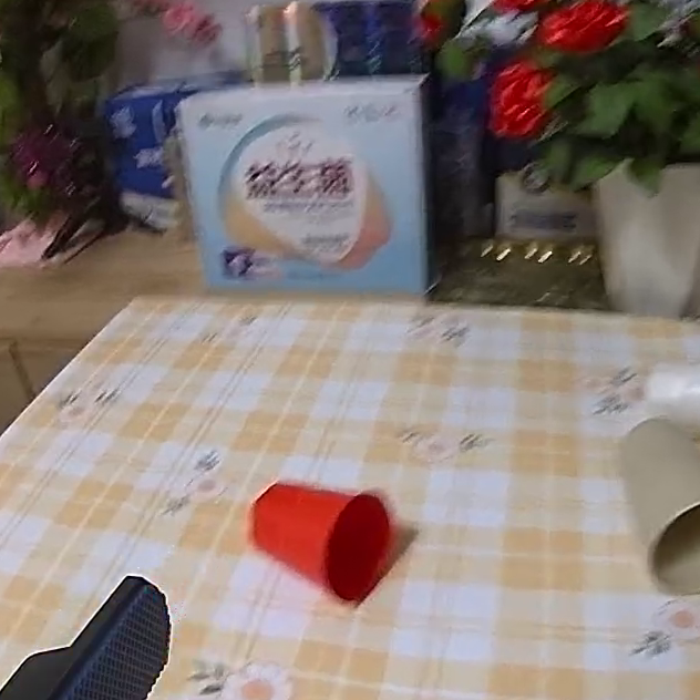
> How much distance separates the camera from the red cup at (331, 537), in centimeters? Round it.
35 cm
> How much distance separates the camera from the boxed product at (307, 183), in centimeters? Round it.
72 cm
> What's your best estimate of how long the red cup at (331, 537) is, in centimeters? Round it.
8 cm
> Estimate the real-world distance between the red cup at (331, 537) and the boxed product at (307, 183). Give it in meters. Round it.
0.48 m
